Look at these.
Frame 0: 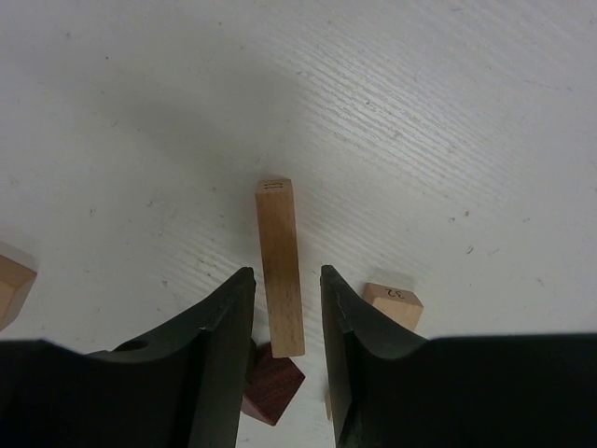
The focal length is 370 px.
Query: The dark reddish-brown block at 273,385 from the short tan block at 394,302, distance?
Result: 7.2cm.
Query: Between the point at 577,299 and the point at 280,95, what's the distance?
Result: 18.2cm.
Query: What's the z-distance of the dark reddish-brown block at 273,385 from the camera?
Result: 18.2cm.
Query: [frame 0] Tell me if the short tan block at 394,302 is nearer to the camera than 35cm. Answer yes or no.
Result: Yes.
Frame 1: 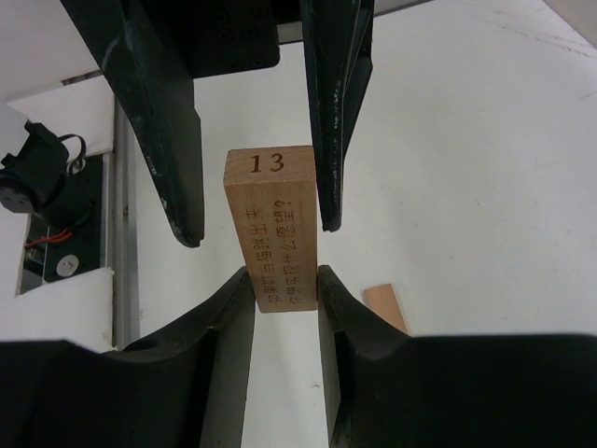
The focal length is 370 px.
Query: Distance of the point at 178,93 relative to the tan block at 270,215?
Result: 5.3cm.
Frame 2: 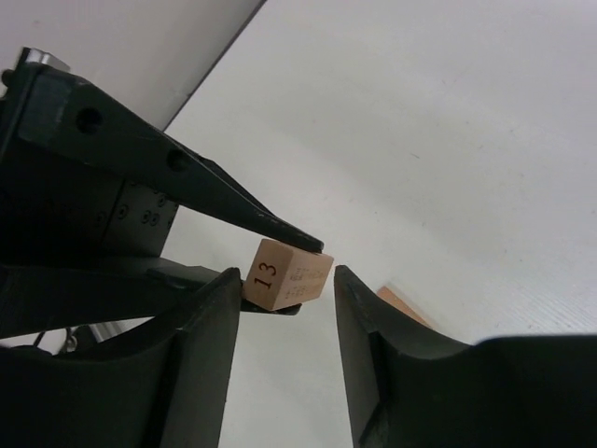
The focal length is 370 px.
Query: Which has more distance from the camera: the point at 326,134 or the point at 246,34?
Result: The point at 246,34.
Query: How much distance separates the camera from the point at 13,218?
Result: 10.5cm.
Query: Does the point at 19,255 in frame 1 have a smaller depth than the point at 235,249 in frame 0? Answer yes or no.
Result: No.
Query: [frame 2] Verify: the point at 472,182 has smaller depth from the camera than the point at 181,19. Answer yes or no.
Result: Yes.
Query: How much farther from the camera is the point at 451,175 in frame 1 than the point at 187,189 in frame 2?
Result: 32.4cm.
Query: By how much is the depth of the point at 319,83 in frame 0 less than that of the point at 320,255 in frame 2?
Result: 2.7cm.
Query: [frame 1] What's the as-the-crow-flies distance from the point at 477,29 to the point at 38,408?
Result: 71.4cm.
